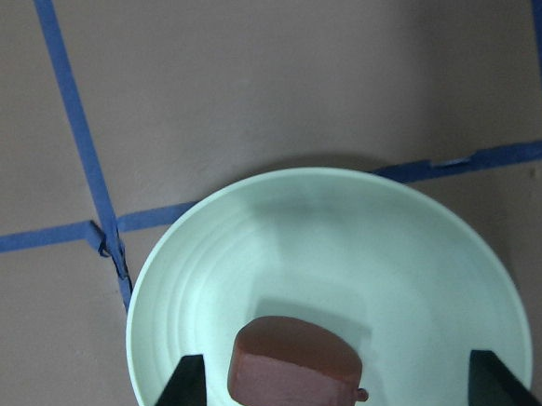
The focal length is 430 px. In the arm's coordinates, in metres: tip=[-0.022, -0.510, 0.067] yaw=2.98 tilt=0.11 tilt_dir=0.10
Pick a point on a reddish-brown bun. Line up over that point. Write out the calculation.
Reddish-brown bun: pixel (295, 371)
Going straight down, the gripper lands at: (338, 300)
Error right in the picture ≈ -0.019 m
Error up in the picture ≈ -0.016 m
Picture right, in the arm's axes = (cos(yaw), sin(yaw)) = (cos(2.98), sin(2.98)) = (-0.987, 0.161)
Picture up, in the arm's axes = (-sin(yaw), cos(yaw)) = (-0.161, -0.987)
Move = error right × picture right + error up × picture up = -0.019 × (-0.987, 0.161) + (-0.016) × (-0.161, -0.987) = (0.021, 0.013) m
New position = tip + move = (-0.022, -0.510) + (0.021, 0.013) = (-0.001, -0.497) m
Length of the move = √(0.021² + 0.013²) = 0.025 m
Lined up before the move (within 0.02 m)? 0.025 ≥ 0.02, so no
